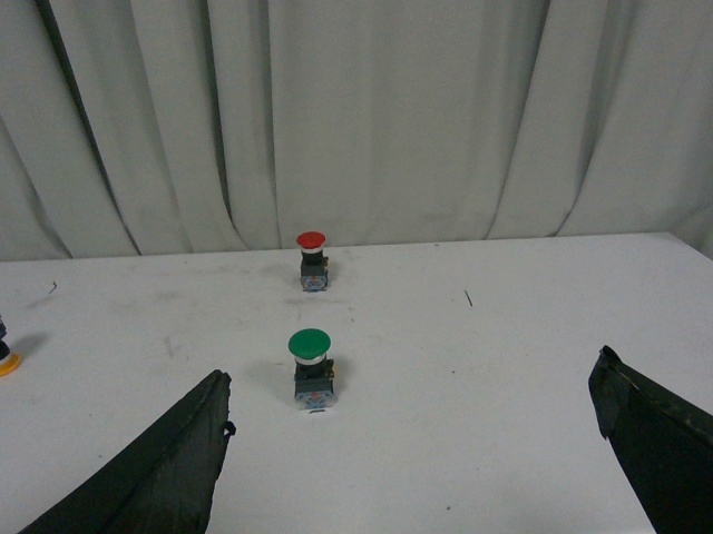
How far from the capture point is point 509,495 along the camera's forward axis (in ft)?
1.145

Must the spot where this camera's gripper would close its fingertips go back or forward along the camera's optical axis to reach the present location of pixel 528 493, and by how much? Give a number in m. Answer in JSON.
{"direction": "forward", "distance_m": 0.250}

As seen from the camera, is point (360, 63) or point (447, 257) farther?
point (447, 257)

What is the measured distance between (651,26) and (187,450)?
26.69 inches

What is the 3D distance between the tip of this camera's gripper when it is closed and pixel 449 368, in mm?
392

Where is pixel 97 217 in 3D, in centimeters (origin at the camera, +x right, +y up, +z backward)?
(-39.2, 8.3, -66.4)

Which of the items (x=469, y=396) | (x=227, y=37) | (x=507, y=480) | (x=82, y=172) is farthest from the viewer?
(x=82, y=172)

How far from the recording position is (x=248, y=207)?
66.3 cm

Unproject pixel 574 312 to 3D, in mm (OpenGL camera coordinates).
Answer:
(272, -50, -553)

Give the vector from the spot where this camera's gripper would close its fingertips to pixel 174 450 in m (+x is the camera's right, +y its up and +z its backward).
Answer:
(-0.039, -0.008, 0.026)

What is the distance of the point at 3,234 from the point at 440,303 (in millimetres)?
675

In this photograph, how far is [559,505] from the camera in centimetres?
34.1

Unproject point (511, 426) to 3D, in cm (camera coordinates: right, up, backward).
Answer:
(14.3, -14.2, -40.7)

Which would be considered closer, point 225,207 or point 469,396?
point 469,396

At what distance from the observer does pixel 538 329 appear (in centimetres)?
52.7

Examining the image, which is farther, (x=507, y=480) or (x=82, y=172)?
(x=82, y=172)

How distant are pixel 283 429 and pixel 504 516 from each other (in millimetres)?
199

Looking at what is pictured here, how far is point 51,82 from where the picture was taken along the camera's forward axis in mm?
558

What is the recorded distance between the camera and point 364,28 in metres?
0.521

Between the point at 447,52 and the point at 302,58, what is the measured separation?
177 millimetres

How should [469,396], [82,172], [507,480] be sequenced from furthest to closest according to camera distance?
[82,172] → [469,396] → [507,480]

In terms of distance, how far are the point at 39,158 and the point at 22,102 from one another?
74 millimetres

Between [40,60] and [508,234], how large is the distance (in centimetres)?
68.9

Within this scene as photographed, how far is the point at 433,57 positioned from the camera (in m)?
0.545

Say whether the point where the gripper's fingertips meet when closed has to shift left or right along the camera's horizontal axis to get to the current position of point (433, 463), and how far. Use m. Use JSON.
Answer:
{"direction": "right", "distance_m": 0.057}

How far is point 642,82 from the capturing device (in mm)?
568

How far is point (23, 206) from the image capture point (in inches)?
25.89
